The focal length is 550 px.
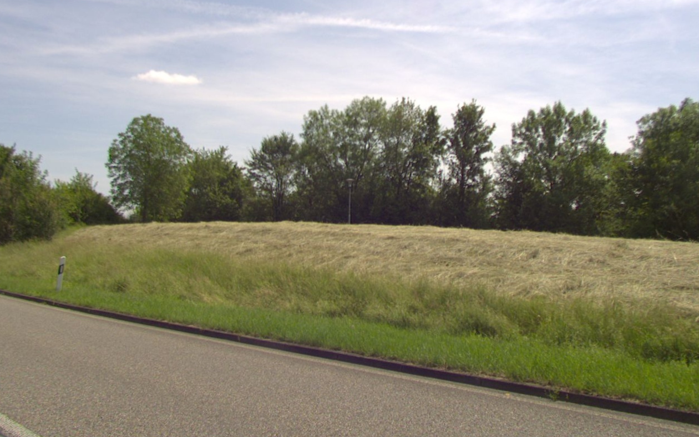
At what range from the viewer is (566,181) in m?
39.8

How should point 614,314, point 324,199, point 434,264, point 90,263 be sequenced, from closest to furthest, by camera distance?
point 614,314
point 434,264
point 90,263
point 324,199

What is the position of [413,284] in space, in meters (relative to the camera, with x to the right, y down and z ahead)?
(1.23, 1.24, 10.73)

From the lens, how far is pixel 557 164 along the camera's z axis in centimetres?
3752

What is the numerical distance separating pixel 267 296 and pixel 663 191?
1163 inches

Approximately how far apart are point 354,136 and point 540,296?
146 ft

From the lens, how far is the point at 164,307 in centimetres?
1091

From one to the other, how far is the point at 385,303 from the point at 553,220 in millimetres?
30284

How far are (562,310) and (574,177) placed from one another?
1306 inches

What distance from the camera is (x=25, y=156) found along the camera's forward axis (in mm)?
41570

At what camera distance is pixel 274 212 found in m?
56.8

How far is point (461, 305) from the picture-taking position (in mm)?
10019

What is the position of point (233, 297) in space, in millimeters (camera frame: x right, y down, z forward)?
(-2737, 1820, 12976)

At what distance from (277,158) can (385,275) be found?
45.8 m

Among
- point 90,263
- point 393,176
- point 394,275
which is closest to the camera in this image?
point 394,275

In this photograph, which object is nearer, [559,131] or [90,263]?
[90,263]

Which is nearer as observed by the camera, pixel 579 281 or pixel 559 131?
pixel 579 281

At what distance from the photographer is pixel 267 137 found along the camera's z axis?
2218 inches

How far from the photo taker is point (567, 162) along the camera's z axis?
136 feet

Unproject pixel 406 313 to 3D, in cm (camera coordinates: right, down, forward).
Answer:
(94, 153, 922)

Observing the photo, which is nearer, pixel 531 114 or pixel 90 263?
pixel 90 263

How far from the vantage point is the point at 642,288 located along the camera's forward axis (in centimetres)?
998

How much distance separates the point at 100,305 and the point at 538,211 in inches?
1356
